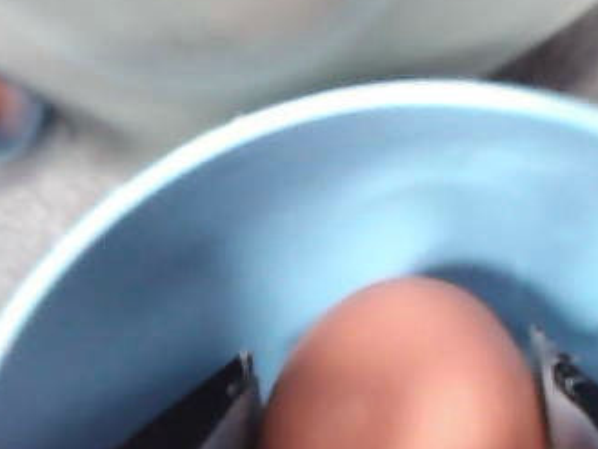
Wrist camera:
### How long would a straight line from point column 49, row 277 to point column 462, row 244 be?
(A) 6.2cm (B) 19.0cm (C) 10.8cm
A

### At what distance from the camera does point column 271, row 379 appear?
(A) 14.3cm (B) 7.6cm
A

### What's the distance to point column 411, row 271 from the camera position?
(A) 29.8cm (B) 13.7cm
B

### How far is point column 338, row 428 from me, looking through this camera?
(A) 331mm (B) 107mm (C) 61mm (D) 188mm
B

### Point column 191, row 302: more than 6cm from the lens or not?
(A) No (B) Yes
B

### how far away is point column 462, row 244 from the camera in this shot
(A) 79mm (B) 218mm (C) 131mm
C

